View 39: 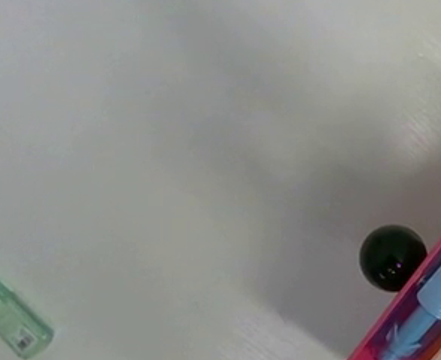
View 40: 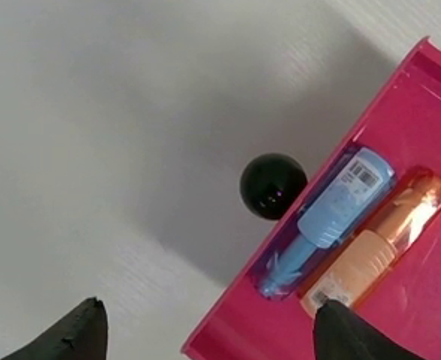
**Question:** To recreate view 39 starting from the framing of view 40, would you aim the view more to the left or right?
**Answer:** Left.

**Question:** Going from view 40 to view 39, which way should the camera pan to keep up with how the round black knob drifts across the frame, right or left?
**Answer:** Right.

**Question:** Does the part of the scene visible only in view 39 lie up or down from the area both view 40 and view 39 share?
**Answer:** Up.

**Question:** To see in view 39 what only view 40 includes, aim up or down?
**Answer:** Down.

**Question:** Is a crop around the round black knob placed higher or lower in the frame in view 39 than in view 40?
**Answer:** Lower.

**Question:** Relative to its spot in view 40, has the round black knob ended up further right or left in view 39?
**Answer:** Right.

